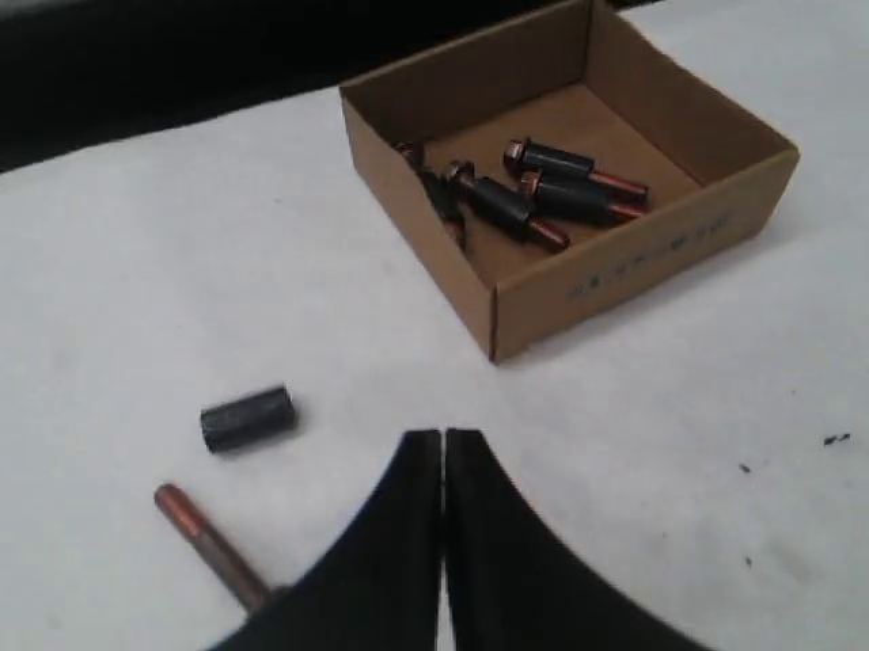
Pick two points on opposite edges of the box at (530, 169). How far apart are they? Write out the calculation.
Real size ≈ 15.8 cm
Edge pixels: (402, 232), (706, 84)
Apparent size = √((706 - 402)² + (232 - 84)²) = 338 px
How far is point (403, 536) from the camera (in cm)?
8.1
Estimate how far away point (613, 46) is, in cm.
35.9
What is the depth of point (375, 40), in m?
0.45
